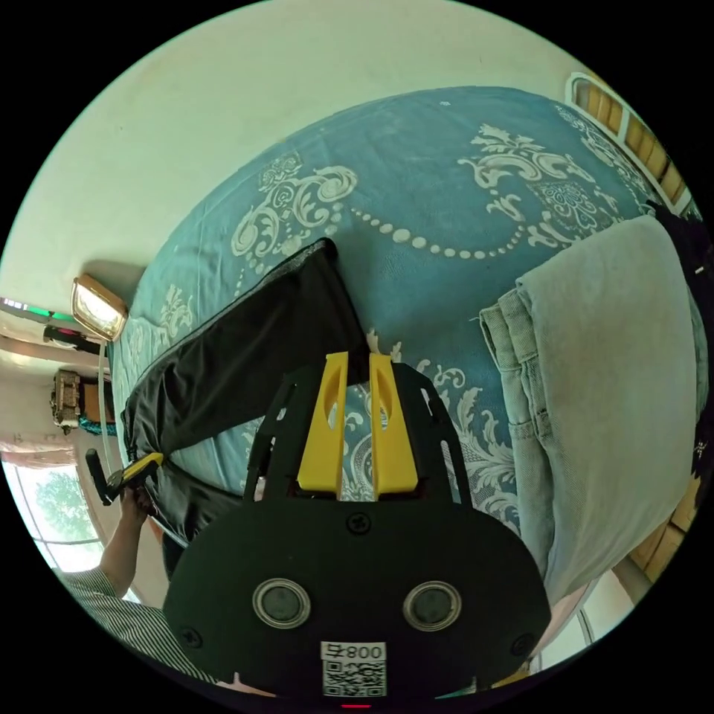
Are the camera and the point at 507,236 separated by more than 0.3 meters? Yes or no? no
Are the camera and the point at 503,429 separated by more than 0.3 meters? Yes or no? no
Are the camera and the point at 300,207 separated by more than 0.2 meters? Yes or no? yes
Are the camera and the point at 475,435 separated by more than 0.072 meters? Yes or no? yes
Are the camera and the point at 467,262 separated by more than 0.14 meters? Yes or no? yes
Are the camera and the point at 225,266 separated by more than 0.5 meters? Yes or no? no
